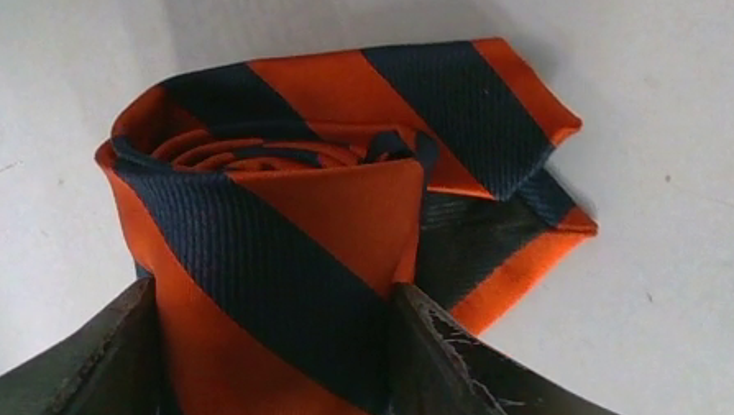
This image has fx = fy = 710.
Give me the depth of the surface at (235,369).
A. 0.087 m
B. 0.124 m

B. 0.124 m

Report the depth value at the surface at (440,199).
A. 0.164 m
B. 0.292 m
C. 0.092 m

A. 0.164 m

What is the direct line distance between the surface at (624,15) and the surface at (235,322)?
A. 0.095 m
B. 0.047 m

A. 0.095 m

